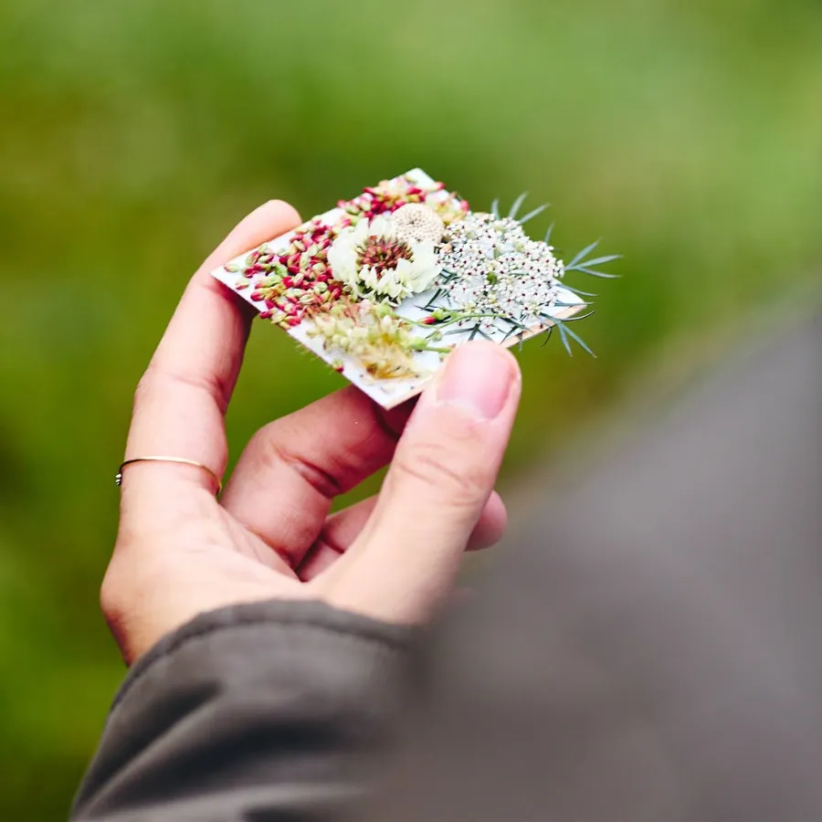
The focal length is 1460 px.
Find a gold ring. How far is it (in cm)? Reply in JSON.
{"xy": [169, 459], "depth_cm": 26.6}
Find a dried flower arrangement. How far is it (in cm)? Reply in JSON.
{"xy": [411, 284], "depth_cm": 27.9}
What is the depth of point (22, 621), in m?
0.365
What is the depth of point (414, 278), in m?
0.279
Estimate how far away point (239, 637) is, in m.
0.213
